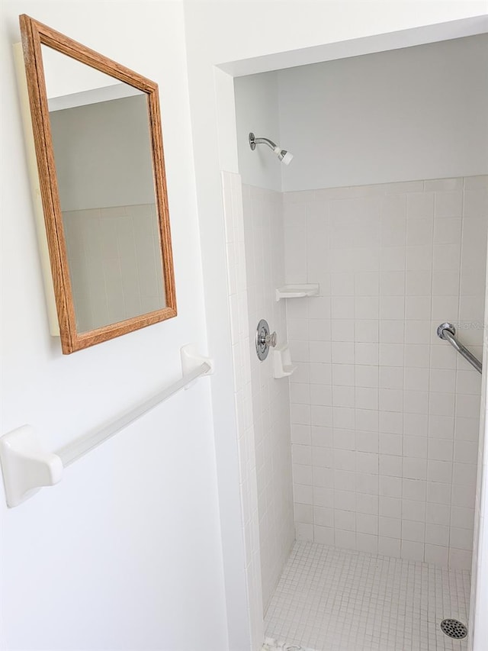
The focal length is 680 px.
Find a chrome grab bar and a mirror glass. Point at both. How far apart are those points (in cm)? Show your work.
Chrome grab bar: at (459, 347), depth ≈ 262.7 cm
Mirror glass: at (104, 191), depth ≈ 158.9 cm
Offset across the image ≈ 121.8 cm
Depth offset = 262.7 − 158.9 = 103.8 cm
Straight-line distance = √(offset across the image² + depth offset²) = √(121.8² + 103.8²) = 160.0 cm
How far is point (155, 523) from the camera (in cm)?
183.0
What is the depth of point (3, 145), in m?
1.36
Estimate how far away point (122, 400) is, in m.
1.68
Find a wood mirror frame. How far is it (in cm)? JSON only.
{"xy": [52, 188], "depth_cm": 139.5}
